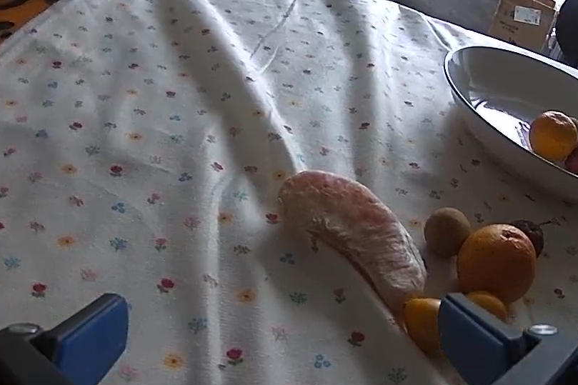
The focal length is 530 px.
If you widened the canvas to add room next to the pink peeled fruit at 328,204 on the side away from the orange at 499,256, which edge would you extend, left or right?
Left.
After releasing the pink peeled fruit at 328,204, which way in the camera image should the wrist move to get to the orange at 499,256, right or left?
Right.
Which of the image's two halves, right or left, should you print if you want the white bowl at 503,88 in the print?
Right.
